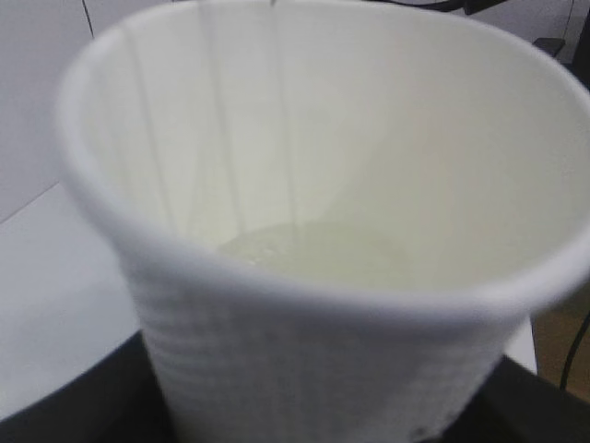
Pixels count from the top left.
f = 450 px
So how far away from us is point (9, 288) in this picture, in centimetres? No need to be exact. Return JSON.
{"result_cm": 47}
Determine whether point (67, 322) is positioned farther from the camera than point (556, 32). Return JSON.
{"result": false}
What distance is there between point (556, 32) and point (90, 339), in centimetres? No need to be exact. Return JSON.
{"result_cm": 131}
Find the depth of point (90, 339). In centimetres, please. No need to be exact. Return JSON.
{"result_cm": 41}
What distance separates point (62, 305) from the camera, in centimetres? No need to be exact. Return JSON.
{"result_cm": 45}
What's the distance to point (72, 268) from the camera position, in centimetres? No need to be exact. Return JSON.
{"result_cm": 49}
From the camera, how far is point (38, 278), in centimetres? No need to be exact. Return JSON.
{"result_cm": 48}
